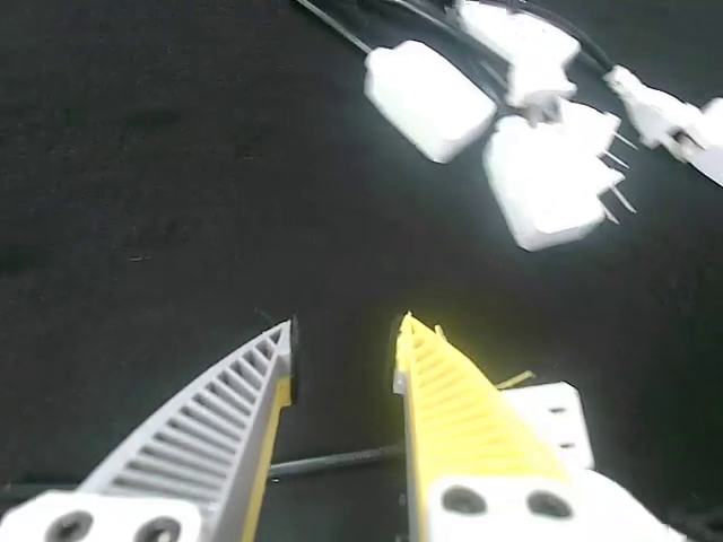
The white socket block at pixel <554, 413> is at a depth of 18 cm.
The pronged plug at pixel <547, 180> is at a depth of 21 cm.
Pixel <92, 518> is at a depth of 7 cm.
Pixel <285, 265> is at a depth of 20 cm.
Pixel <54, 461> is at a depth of 17 cm.
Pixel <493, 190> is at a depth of 22 cm.
